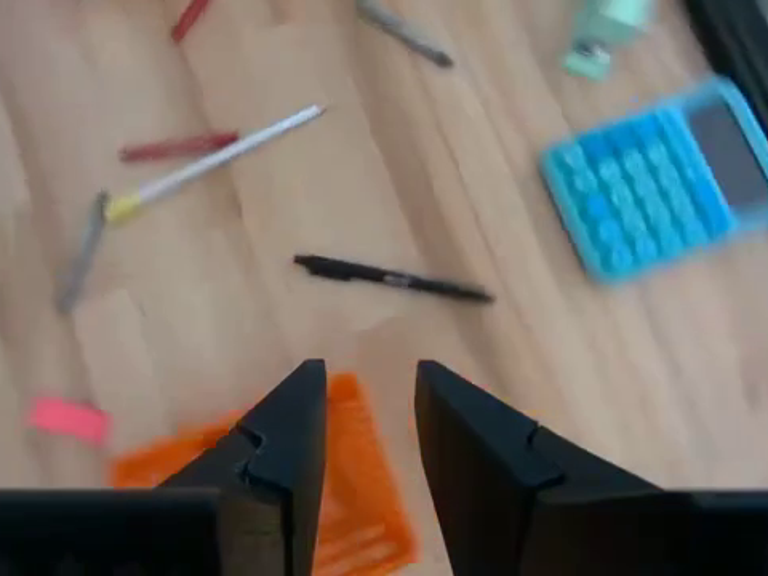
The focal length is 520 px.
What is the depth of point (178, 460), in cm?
33.8
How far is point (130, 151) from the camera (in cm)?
37.4
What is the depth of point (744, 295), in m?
0.381
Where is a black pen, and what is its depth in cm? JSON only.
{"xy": [333, 269], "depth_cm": 36.5}
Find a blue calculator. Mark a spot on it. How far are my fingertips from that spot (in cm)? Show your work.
Where the fingertips would meet: pixel (375, 380), depth ≈ 10.9 cm
Blue calculator: pixel (668, 181), depth ≈ 36.6 cm
Ahead = object depth - fingertip depth = 36.6 - 10.9 = 25.7 cm
Right of the fingertips ≈ 23.4 cm
Down from the fingertips ≈ -9.7 cm
Distance = sqrt(ahead^2 + right^2 + down^2) = sqrt(25.7^2 + 23.4^2 + (-9.7)^2) = 36.1 cm
